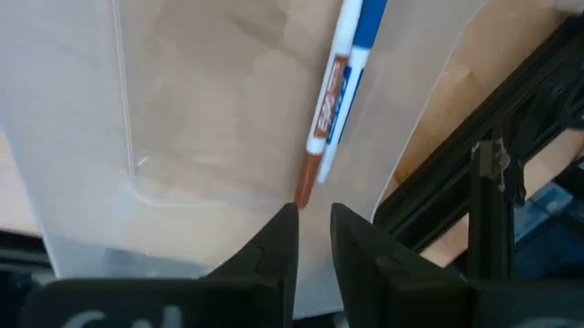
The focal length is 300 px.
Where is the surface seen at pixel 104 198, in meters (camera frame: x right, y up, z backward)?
(-0.116, -0.023, -0.182)

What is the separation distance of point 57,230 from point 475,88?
0.964 feet

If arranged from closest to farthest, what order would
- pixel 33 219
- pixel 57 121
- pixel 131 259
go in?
pixel 57 121 < pixel 33 219 < pixel 131 259

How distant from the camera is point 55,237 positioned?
0.189 meters

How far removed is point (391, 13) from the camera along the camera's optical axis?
0.519ft

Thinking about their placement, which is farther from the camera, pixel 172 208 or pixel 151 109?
pixel 172 208

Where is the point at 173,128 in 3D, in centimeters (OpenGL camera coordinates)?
(-6.6, 1.8, -16.6)

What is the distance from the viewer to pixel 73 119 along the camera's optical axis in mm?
150

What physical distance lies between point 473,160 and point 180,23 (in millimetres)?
202

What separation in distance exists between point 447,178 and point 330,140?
10.6 centimetres

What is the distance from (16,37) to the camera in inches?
4.92

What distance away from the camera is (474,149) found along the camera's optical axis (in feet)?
0.673

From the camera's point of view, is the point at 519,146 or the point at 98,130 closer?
the point at 98,130

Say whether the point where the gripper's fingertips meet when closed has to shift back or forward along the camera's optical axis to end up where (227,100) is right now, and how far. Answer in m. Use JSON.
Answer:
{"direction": "forward", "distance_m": 0.055}

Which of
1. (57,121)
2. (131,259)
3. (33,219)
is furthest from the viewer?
(131,259)

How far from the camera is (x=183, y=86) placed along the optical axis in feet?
0.502

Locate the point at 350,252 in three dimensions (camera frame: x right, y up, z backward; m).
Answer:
(0.017, -0.026, -0.085)

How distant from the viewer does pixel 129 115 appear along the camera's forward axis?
155mm

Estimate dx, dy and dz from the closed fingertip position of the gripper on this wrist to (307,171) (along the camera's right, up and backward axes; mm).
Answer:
(0, 12, -84)

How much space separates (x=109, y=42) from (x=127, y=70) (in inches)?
0.55

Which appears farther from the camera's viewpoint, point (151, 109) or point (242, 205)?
point (242, 205)

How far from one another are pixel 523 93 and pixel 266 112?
172mm

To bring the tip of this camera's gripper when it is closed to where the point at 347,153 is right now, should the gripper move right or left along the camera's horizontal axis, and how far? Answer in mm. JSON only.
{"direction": "right", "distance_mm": 28}

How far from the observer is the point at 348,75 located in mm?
157

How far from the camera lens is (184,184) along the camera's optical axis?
0.190 meters

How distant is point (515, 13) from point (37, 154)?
0.931ft

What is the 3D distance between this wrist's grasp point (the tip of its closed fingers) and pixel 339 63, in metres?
0.083
